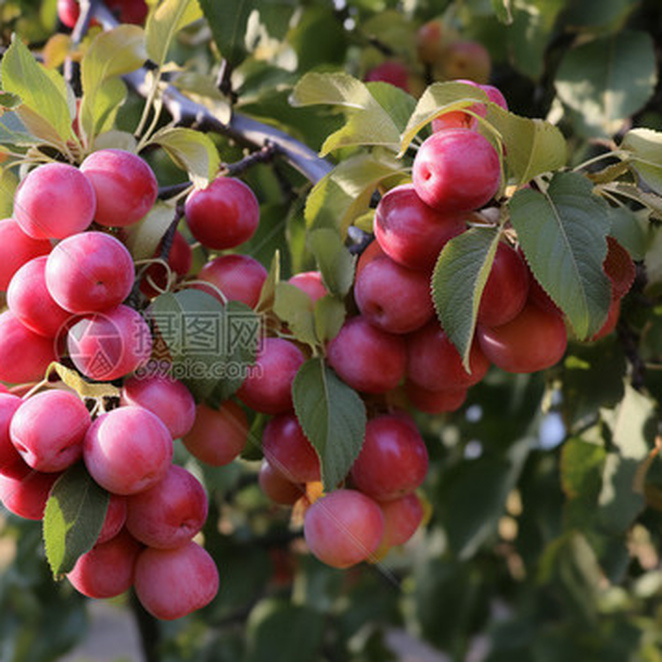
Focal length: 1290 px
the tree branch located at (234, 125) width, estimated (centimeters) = 1.0
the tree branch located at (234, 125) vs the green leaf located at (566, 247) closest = green leaf
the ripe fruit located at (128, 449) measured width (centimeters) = 2.8
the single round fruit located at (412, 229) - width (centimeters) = 3.0
